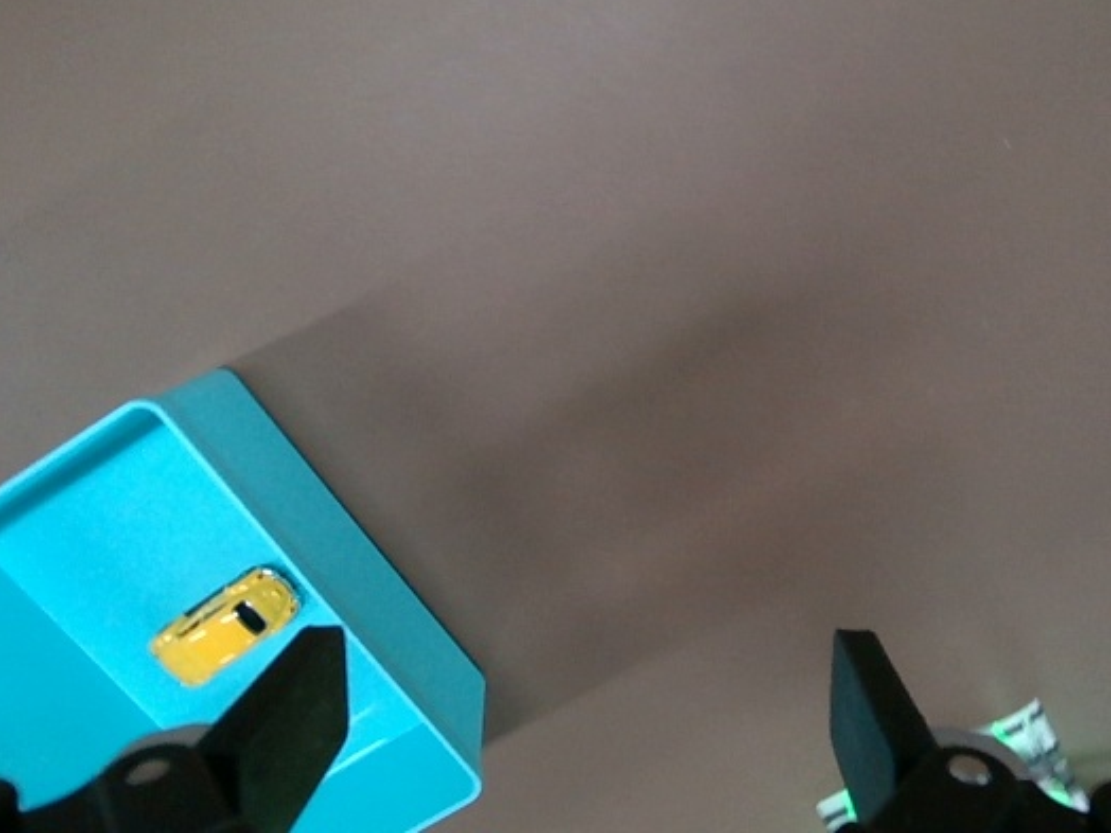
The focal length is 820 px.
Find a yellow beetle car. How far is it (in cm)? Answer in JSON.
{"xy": [259, 600], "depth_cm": 55.9}
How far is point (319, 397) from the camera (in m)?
0.553
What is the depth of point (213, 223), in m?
0.519
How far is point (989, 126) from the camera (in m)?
0.529
